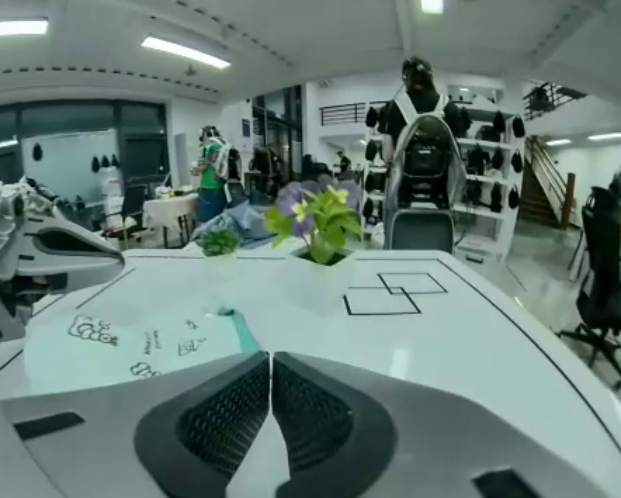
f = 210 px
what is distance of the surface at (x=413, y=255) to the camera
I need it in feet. 1.4
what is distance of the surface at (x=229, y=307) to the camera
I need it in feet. 0.9
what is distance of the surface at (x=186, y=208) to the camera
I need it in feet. 6.8
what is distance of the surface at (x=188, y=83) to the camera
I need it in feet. 9.0
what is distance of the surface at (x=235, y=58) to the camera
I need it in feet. 7.4
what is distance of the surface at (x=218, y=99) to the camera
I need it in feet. 11.0
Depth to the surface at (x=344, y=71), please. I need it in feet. 8.6
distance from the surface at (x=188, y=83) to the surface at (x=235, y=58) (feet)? 3.8
